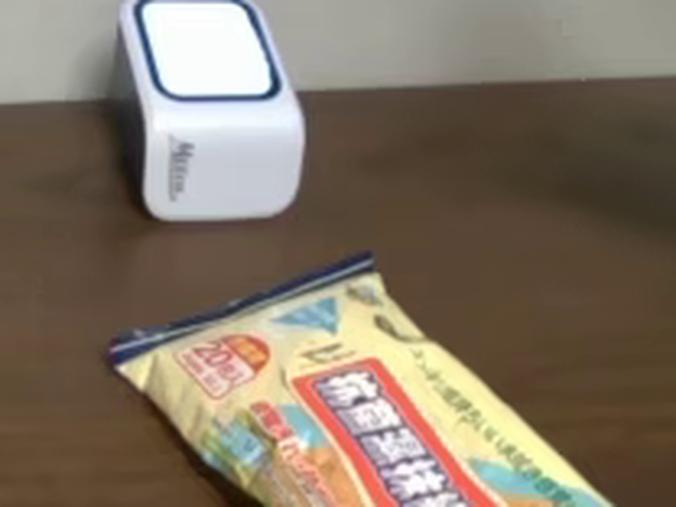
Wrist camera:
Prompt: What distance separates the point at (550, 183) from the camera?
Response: Maybe 695 mm.

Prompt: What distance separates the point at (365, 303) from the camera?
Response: Maybe 473 mm.

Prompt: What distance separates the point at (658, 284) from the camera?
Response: Maybe 619 mm.

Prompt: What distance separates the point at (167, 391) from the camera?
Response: Maybe 434 mm.

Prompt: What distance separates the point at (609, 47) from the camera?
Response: Maybe 827 mm.

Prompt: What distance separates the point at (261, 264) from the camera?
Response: Maybe 553 mm.

